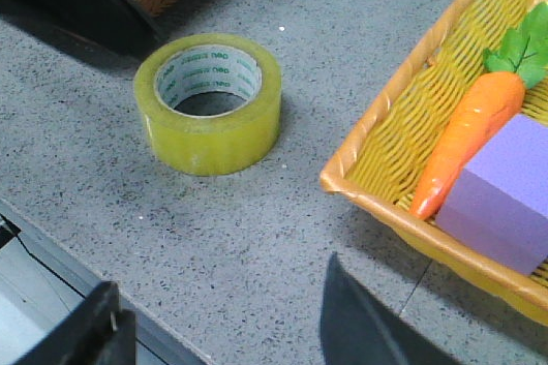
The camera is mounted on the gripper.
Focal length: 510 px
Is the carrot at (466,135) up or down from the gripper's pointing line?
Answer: down
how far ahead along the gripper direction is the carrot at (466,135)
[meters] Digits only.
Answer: 0.233
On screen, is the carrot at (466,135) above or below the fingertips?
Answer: above
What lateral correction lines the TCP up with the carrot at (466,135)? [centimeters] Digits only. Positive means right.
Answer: 16.4
